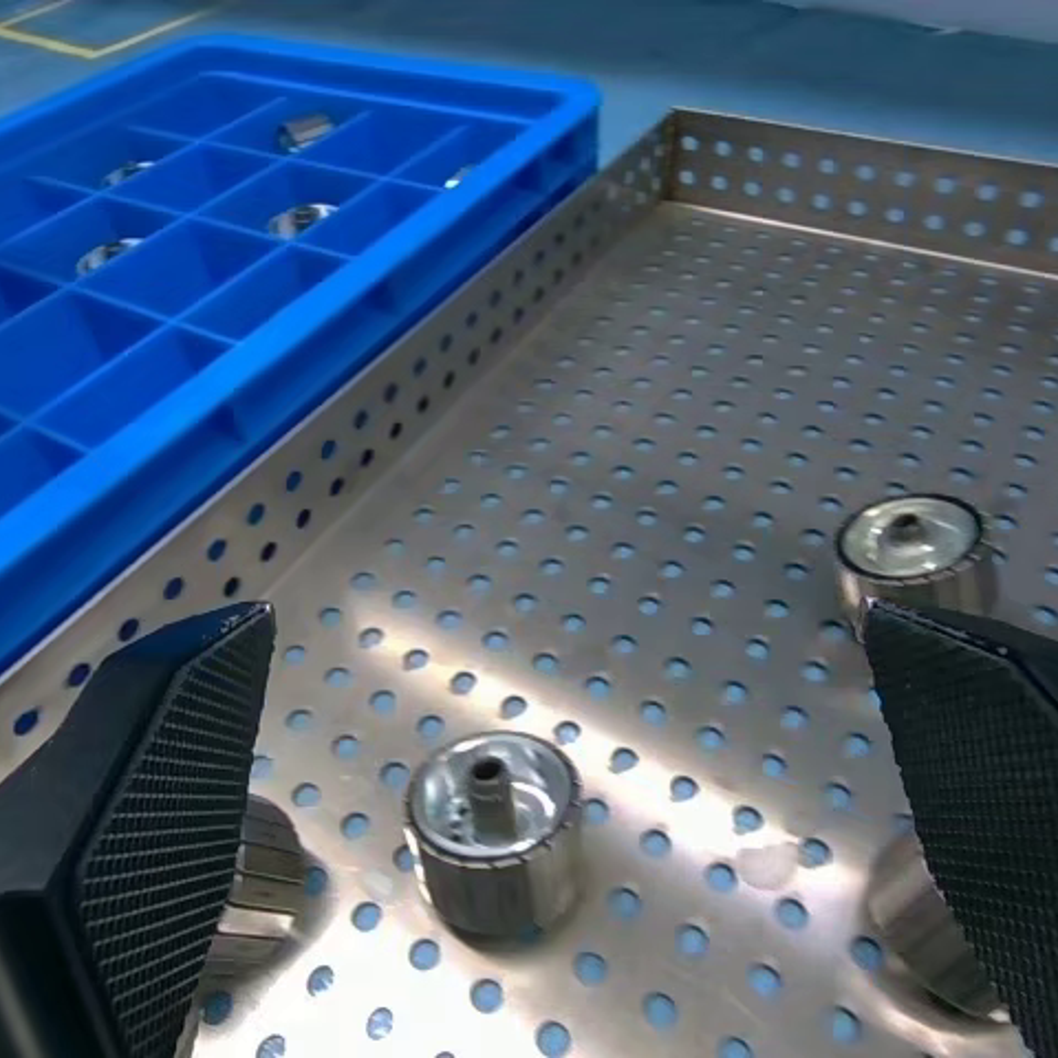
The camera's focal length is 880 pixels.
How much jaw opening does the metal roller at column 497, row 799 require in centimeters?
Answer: 3.6 centimetres
